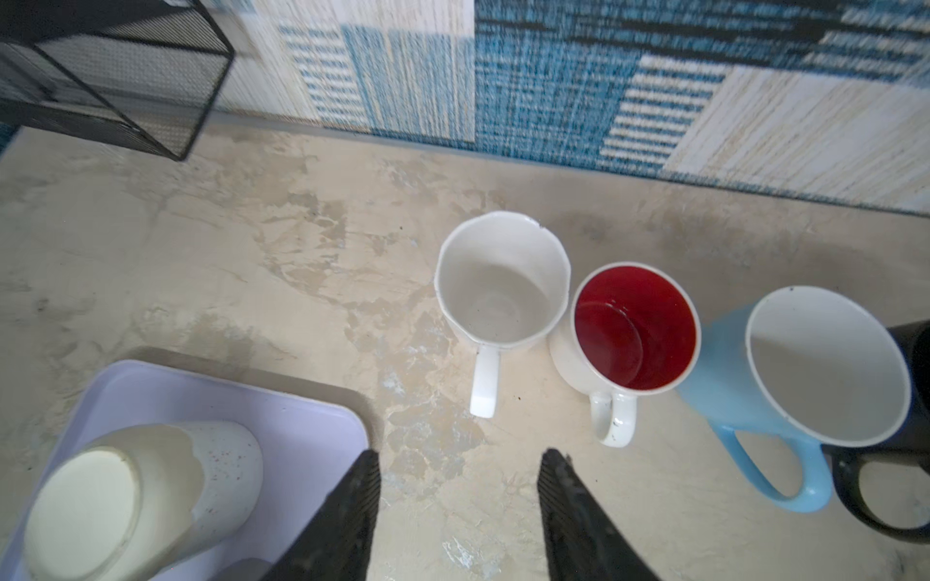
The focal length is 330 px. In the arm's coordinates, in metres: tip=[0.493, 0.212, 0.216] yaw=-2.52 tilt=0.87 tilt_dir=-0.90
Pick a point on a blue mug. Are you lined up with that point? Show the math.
Blue mug: pixel (824, 361)
Where the gripper would land if it went straight down: (471, 447)
Offset right in the picture ≈ 0.226 m
Offset up in the picture ≈ 0.047 m
Picture right, in the arm's axes = (cos(yaw), sin(yaw)) = (cos(-2.52), sin(-2.52)) = (-0.813, -0.582)
Picture up, in the arm's axes = (-sin(yaw), cos(yaw)) = (0.582, -0.813)
Move = offset right · picture right + offset up · picture up = 0.226 · (-0.813, -0.582) + 0.047 · (0.582, -0.813) = (-0.156, -0.170) m
New position = tip + move = (0.493, 0.212) + (-0.156, -0.170) = (0.337, 0.042) m
Distance to move = √((-0.156)² + (-0.170)²) = 0.231 m
Lined up (within 0.02 m)? 0.231 ≥ 0.02, so no
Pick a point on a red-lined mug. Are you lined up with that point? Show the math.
Red-lined mug: pixel (633, 328)
Where the gripper would land if it went straight down: (471, 447)
Offset right in the picture ≈ 0.145 m
Offset up in the picture ≈ 0.089 m
Picture right, in the arm's axes = (cos(yaw), sin(yaw)) = (cos(-2.52), sin(-2.52)) = (-0.813, -0.582)
Picture up, in the arm's axes = (-sin(yaw), cos(yaw)) = (0.582, -0.813)
Move = offset right · picture right + offset up · picture up = 0.145 · (-0.813, -0.582) + 0.089 · (0.582, -0.813) = (-0.066, -0.157) m
New position = tip + move = (0.493, 0.212) + (-0.066, -0.157) = (0.427, 0.055) m
Distance to move = √((-0.066)² + (-0.157)²) = 0.170 m
Lined up (within 0.02 m)? 0.170 ≥ 0.02, so no
